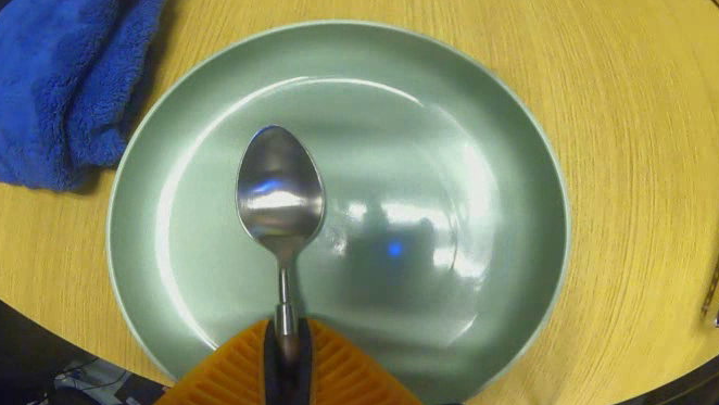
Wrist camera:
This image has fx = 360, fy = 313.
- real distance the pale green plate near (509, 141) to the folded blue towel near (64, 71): 0.218 m
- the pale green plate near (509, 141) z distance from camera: 0.149 m
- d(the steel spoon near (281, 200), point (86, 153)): 0.109 m
